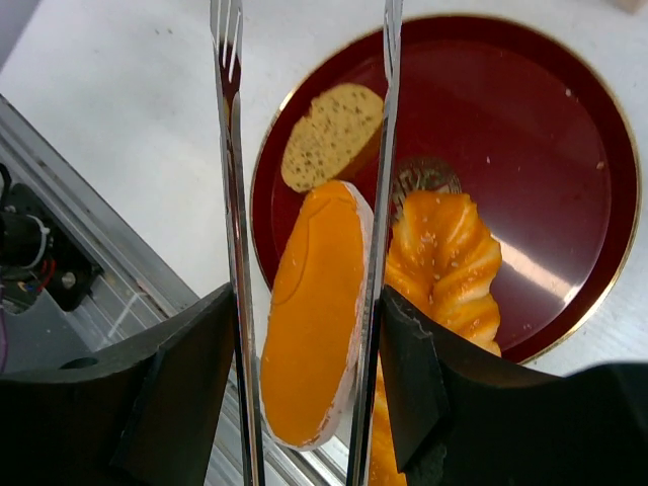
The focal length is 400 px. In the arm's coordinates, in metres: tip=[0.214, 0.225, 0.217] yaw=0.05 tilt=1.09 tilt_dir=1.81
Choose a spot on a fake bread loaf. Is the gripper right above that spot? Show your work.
Fake bread loaf: at (309, 358)
Spot straight below the gripper: (401, 306)
Gap right in the image ≈ -0.055 m
Gap up in the image ≈ -0.038 m
Image right, in the arm's axes = (cos(yaw), sin(yaw)) = (cos(0.05), sin(0.05)) = (0.999, 0.050)
Image up, in the arm's axes = (-sin(yaw), cos(yaw)) = (-0.050, 0.999)
Move = gap right × image right + gap up × image up = -0.055 × (0.999, 0.050) + (-0.038) × (-0.050, 0.999) = (-0.053, -0.041) m
Target = tip + move = (0.214, 0.225) + (-0.053, -0.041) = (0.161, 0.184) m
Length of the move = √((-0.053)² + (-0.041)²) = 0.067 m
Lined up (within 0.02 m)? 0.067 ≥ 0.02, so no
